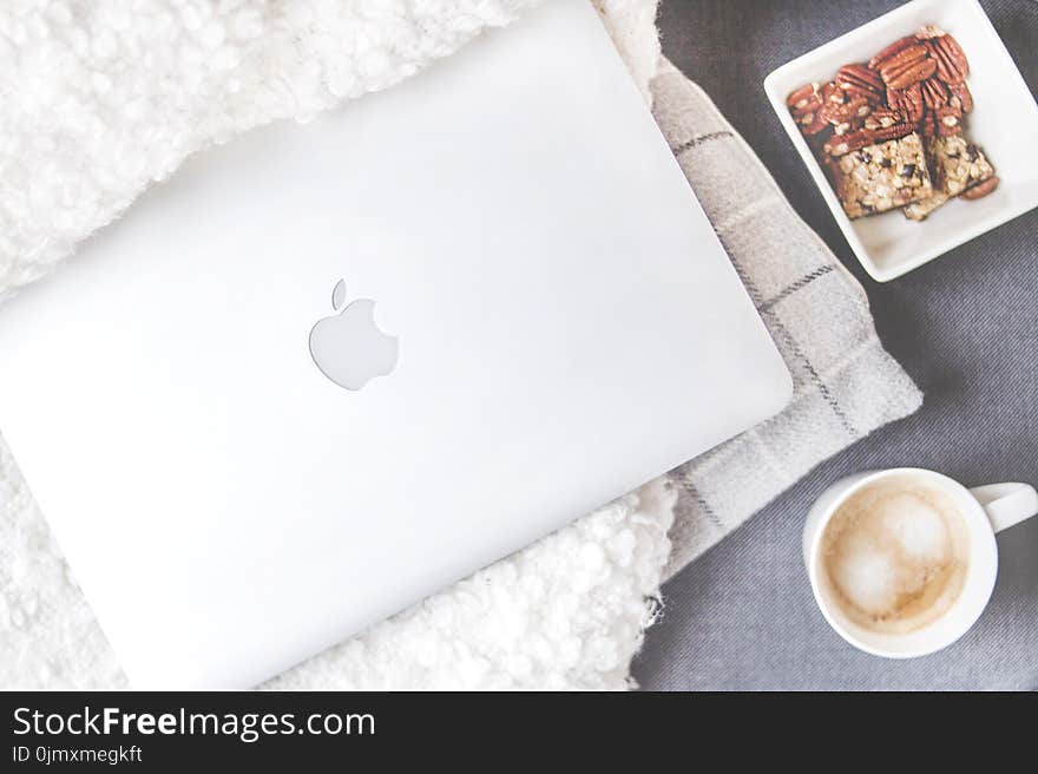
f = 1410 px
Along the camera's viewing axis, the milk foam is 66.7 cm out.
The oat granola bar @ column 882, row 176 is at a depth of 64.9 cm.
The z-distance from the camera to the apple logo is 59.3 cm.
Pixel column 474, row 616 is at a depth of 64.5 cm.
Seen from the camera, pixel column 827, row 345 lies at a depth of 66.5 cm.
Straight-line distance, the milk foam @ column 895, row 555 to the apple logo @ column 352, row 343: 27.7 cm.
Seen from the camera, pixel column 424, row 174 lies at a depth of 59.4 cm.
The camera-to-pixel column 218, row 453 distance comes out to 59.9 cm.
